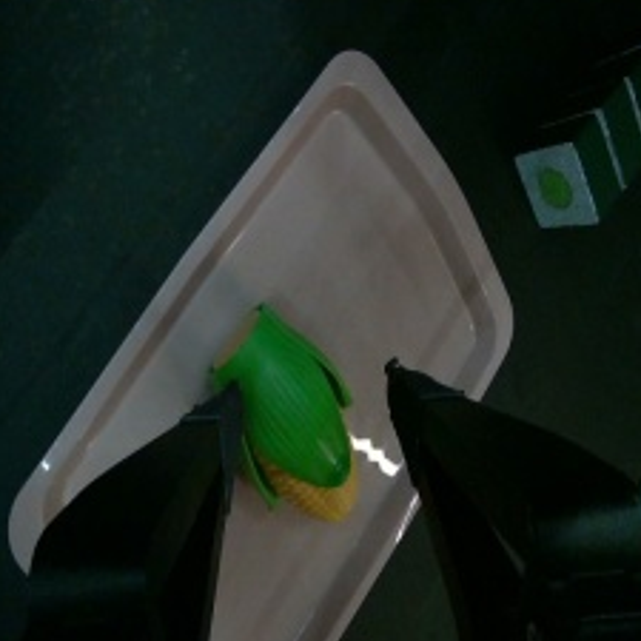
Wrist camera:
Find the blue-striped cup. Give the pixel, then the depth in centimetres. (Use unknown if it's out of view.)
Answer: unknown
Give me the depth of pixel 29,388.
Answer: 16.5 centimeters
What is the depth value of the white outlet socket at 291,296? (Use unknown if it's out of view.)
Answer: unknown
What's the camera's distance to pixel 243,206?
Answer: 18.0 centimeters
